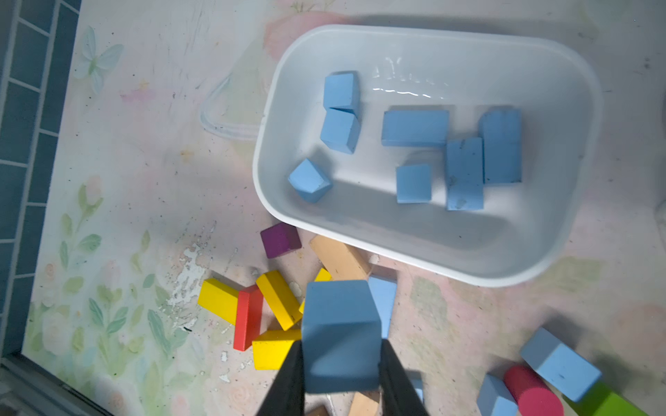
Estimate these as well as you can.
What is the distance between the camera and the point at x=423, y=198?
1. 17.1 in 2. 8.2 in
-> 2. 8.2 in
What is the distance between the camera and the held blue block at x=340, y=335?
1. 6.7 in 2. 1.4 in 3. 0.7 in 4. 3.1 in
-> 4. 3.1 in
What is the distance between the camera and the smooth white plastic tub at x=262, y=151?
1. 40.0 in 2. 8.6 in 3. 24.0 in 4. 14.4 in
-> 2. 8.6 in
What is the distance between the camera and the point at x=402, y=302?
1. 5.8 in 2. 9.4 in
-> 2. 9.4 in
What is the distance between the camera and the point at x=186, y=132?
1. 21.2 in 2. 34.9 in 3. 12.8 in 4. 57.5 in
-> 3. 12.8 in
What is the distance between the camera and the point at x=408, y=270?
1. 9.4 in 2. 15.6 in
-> 1. 9.4 in
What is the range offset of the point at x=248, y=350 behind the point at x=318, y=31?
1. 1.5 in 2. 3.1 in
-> 2. 3.1 in
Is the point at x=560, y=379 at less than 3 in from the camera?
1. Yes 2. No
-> 2. No
